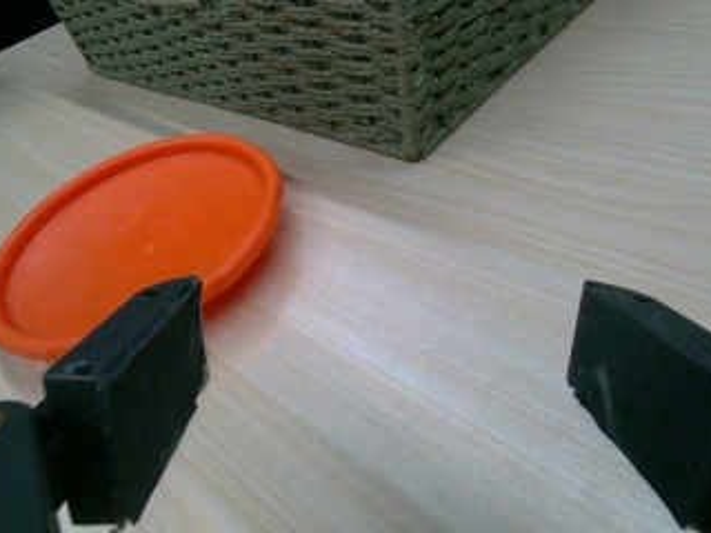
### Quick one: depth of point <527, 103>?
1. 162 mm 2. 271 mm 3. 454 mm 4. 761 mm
2

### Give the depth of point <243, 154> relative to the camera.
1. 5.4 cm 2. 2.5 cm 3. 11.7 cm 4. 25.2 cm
4

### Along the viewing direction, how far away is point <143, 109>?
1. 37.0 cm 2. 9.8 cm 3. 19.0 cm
1

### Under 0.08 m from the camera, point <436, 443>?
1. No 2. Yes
1

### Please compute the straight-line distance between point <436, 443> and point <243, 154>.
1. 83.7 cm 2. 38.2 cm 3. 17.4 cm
3

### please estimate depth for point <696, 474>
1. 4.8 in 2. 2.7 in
2

